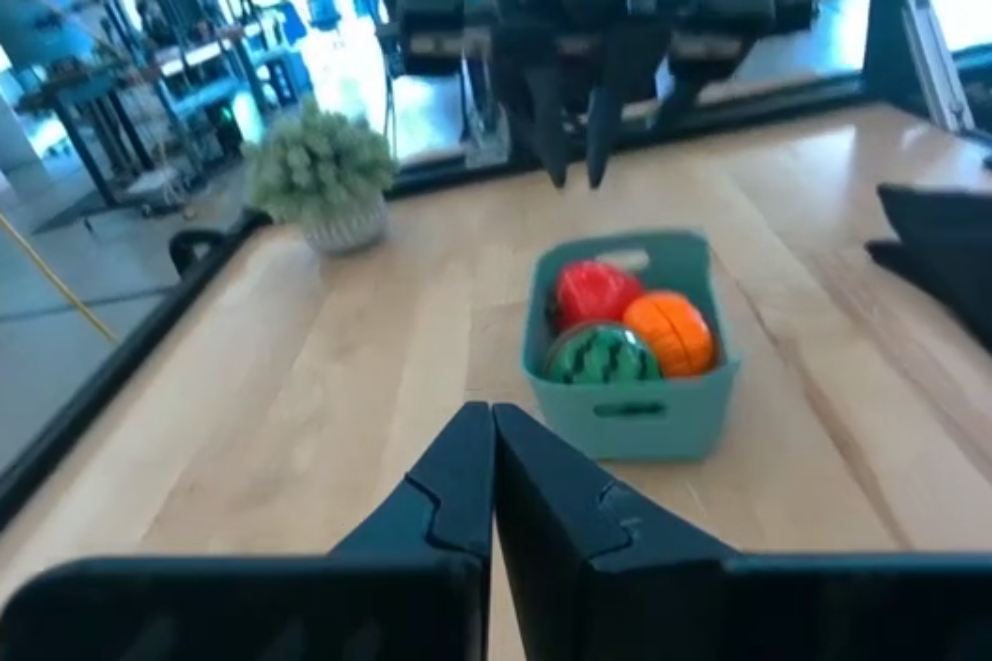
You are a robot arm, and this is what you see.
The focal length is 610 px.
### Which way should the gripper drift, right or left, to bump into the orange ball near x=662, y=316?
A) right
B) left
A)

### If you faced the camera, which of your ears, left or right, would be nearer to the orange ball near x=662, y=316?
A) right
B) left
B)

